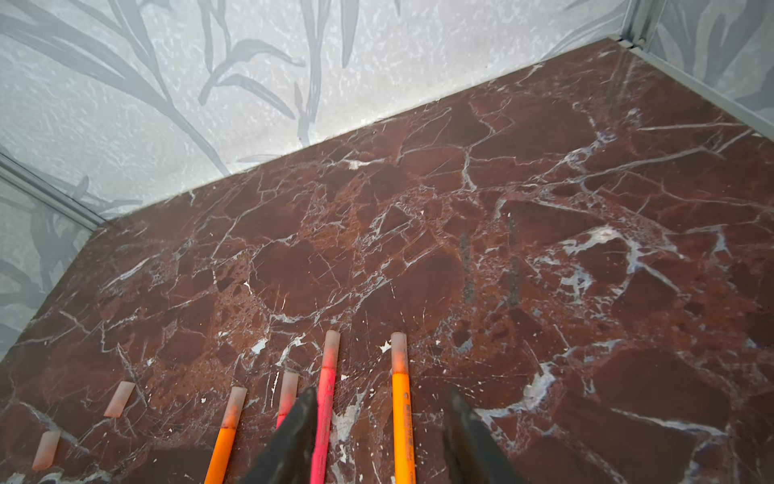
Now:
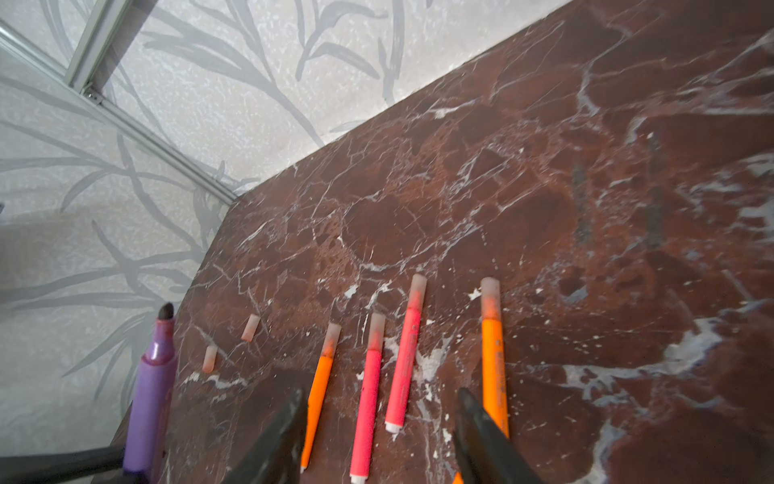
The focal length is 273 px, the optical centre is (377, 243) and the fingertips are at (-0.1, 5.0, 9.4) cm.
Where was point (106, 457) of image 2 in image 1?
out of view
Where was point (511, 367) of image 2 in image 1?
[417, 417]
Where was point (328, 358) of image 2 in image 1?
[230, 429]
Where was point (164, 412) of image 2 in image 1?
out of view
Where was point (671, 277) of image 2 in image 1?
[525, 330]
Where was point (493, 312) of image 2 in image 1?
[402, 366]
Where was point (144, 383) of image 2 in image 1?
out of view
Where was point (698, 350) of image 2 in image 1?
[542, 388]
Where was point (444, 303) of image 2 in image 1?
[358, 356]
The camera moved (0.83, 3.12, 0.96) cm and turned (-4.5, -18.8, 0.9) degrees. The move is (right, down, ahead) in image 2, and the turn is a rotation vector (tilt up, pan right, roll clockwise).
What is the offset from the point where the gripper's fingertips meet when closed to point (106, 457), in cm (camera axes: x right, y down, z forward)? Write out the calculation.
In image 1: out of view, so can't triangulate
Estimated depth: about 13.6 cm
Right of the camera: about -13.6 cm
Down from the camera: about 10.0 cm
Offset = (right, down, depth) - fingertips = (-13.6, 10.0, 13.6) - (-0.1, 5.0, 9.4) = (-13.5, 5.0, 4.2) cm
Between the fingers? no
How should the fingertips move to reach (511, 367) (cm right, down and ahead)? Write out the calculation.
In image 1: (417, 417)
Lens distortion: small, but non-square pixels can throw off triangulation
Estimated depth: about 20.8 cm
Right of the camera: about 10.3 cm
Down from the camera: about 8.8 cm
Offset = (right, down, depth) - fingertips = (10.3, 8.8, 20.8) - (-0.1, 5.0, 9.4) = (10.4, 3.8, 11.4) cm
Between the fingers? no
